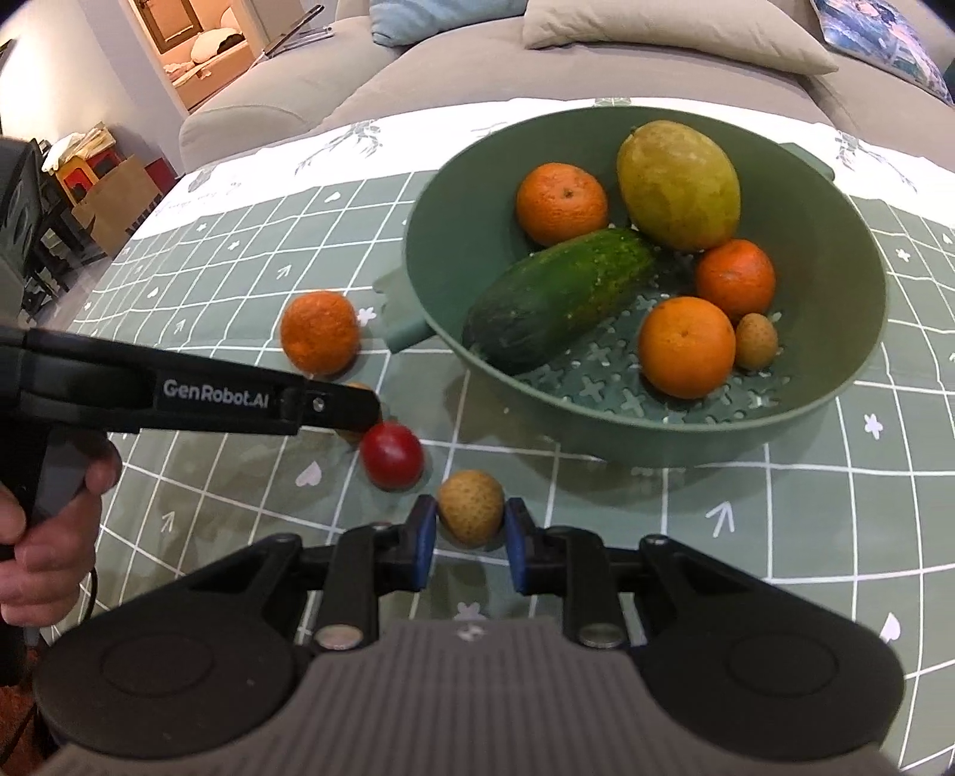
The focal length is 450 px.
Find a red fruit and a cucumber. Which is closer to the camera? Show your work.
Red fruit: at (393, 456), depth ≈ 18.5 cm
Cucumber: at (552, 297), depth ≈ 13.5 cm
Compare the depths: 13.5 < 18.5
Closer to the camera: cucumber
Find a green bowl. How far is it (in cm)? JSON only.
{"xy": [847, 279], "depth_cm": 13.0}
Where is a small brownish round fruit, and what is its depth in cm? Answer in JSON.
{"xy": [757, 341], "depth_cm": 17.1}
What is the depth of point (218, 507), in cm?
21.5
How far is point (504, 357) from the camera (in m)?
0.13
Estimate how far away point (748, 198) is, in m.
0.18
